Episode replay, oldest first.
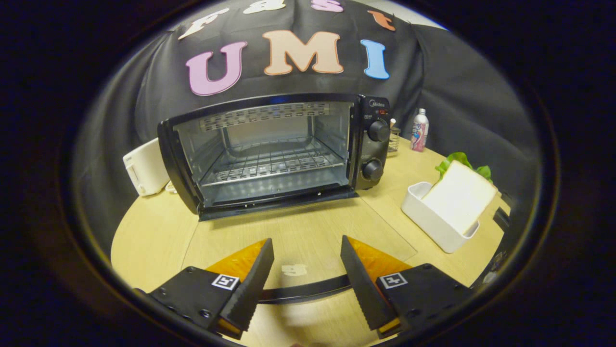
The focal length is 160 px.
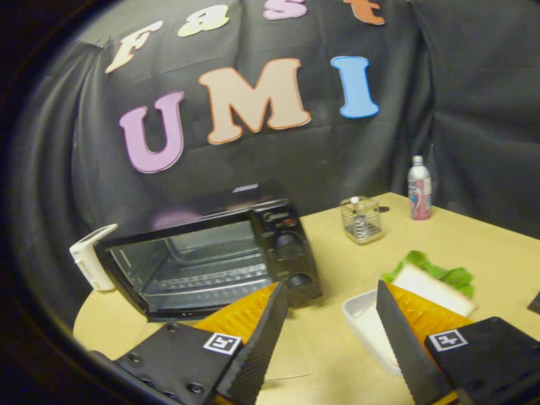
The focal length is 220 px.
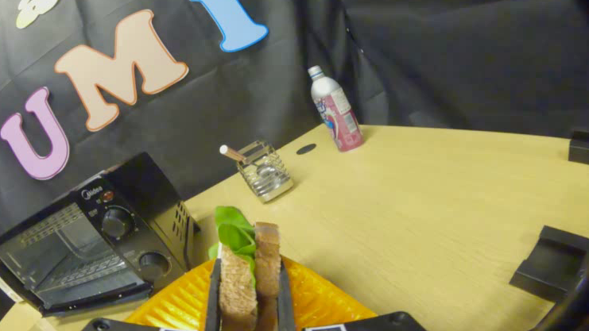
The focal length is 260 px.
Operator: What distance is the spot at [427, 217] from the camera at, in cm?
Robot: Roughly 23.8 cm.
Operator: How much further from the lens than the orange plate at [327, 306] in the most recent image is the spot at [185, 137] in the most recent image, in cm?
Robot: Roughly 59.9 cm.
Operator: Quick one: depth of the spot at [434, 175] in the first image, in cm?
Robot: Roughly 34.7 cm.
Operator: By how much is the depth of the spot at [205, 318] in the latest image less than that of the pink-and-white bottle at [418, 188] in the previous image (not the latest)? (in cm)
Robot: 37.8 cm.
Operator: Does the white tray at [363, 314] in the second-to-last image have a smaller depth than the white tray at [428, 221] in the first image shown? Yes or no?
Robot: No.
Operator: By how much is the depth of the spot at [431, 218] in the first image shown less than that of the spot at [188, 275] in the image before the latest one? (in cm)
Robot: 24.2 cm.
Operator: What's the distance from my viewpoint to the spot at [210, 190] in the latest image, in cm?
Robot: Roughly 71.8 cm.
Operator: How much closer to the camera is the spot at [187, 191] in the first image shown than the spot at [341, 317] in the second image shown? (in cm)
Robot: 7.8 cm.
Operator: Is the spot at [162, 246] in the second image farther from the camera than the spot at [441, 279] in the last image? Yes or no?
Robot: Yes.
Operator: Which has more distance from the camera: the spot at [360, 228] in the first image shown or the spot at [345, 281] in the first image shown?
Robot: The spot at [360, 228] in the first image shown.
